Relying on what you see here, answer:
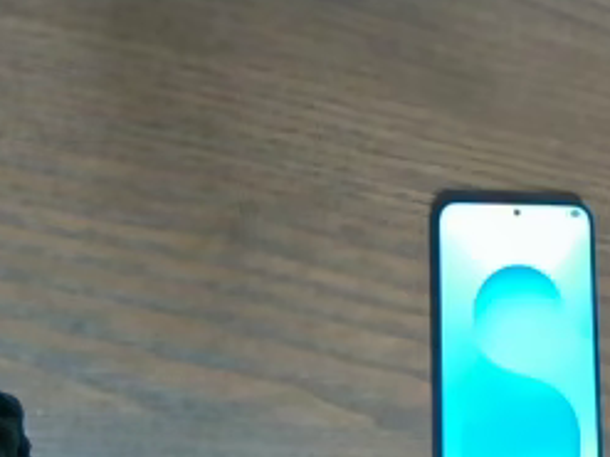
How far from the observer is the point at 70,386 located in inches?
11.92

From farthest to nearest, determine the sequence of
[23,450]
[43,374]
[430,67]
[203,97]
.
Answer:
[430,67] > [203,97] > [43,374] > [23,450]

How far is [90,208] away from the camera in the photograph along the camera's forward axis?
31.0cm

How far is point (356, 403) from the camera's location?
0.324 meters

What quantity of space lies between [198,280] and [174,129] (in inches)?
2.33

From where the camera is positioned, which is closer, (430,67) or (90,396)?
(90,396)

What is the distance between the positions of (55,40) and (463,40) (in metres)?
0.168

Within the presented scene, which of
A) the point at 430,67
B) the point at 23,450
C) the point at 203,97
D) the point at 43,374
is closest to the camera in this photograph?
the point at 23,450

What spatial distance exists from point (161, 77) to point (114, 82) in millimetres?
18

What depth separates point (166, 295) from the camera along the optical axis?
1.026ft

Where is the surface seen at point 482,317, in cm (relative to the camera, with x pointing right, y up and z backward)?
(7.5, -3.7, -33.1)

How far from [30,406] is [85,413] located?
0.061 ft

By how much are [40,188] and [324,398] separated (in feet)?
0.438

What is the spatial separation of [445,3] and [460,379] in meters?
0.163

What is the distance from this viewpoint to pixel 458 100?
34.6 centimetres

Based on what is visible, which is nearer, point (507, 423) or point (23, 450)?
point (23, 450)

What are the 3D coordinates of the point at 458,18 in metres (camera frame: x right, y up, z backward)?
(0.069, 0.094, -0.350)

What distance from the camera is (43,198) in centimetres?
30.7

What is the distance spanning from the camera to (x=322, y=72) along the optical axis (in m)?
0.334

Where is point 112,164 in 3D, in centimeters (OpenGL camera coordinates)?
(-7.1, 2.5, -31.3)

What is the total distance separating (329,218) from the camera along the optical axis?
329 mm

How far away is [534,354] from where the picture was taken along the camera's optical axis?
13.13 inches

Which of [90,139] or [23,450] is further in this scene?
[90,139]
